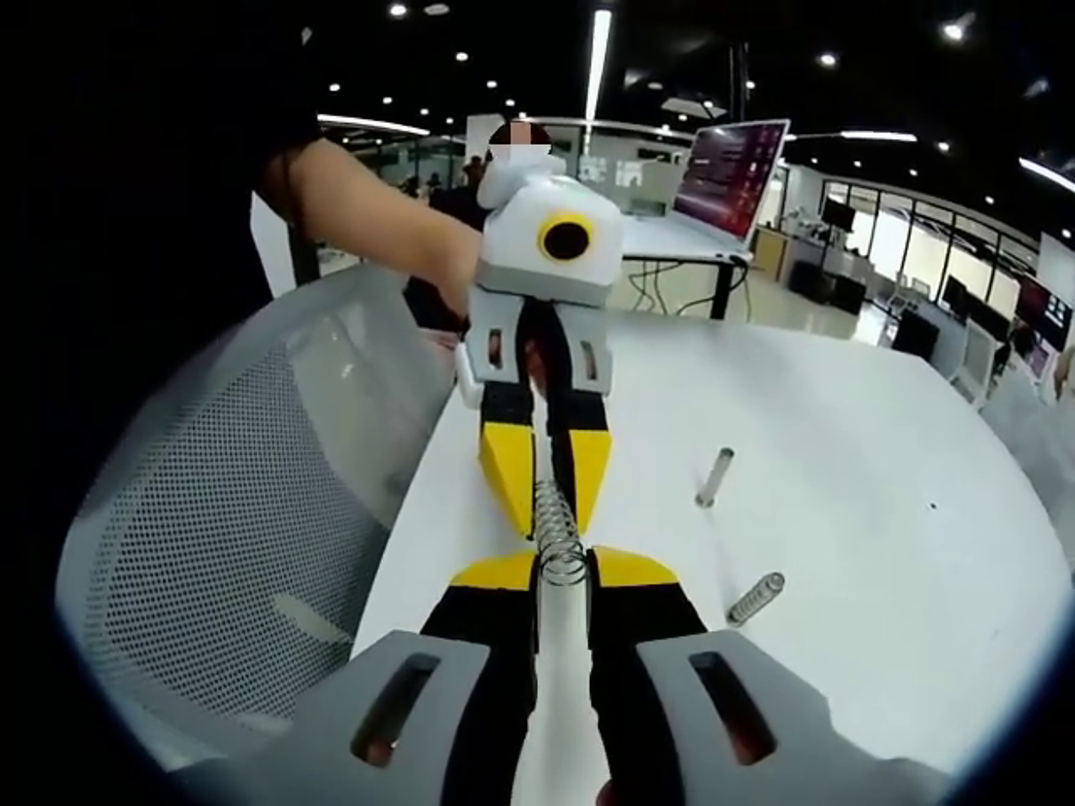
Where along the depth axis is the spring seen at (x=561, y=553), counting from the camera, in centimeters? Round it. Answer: 12 centimeters
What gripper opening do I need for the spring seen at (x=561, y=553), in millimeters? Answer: 16 millimeters
